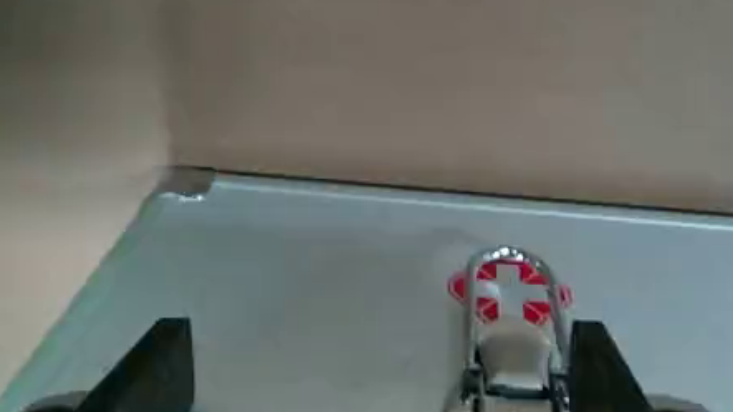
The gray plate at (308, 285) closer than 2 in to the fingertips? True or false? true
